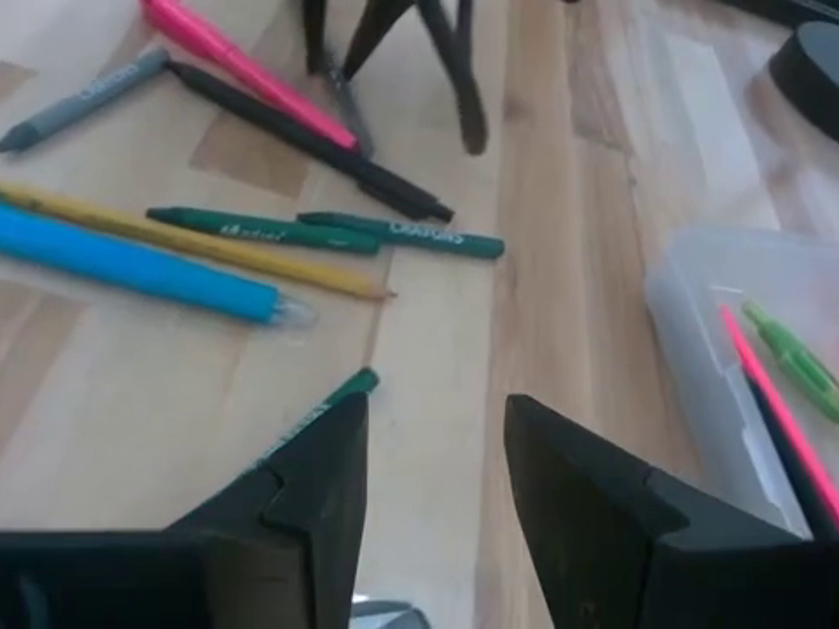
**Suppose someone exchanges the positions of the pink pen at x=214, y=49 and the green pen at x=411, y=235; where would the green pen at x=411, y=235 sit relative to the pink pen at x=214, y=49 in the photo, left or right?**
Left

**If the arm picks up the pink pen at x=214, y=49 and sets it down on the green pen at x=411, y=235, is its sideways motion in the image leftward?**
No

